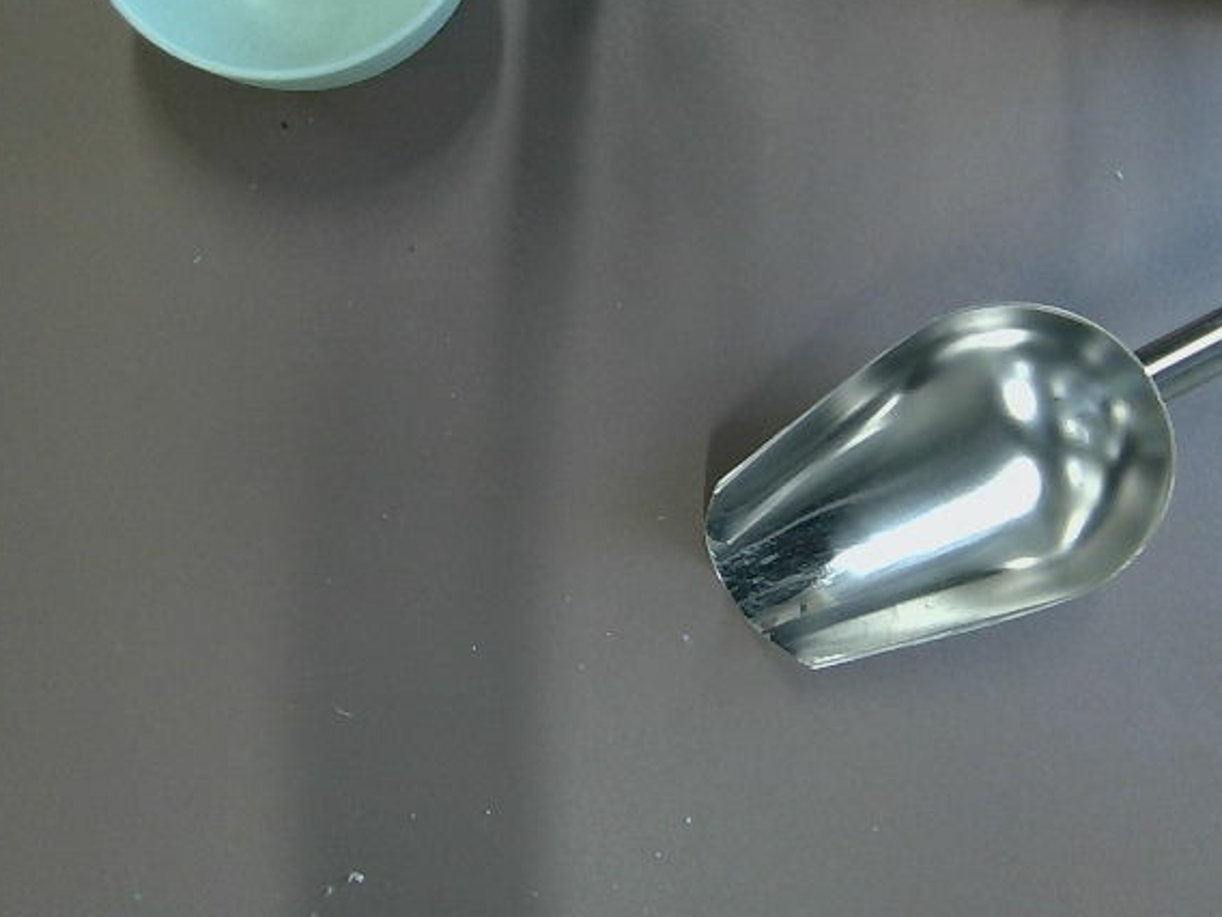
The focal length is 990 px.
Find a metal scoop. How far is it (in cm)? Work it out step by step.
Position in the image: (943, 483)
Edge pixels: (962, 310), (1045, 608)
Size in the image = sqrt((1045 - 962)**2 + (608 - 310)**2) = 309 px
Actual size ~ 9.9 cm
Depth = focal length * actual size / size in the image = 990 * 9.9 / 309 = 31.7 cm
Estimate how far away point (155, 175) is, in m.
0.36
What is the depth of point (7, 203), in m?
0.36
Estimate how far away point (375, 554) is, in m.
0.36
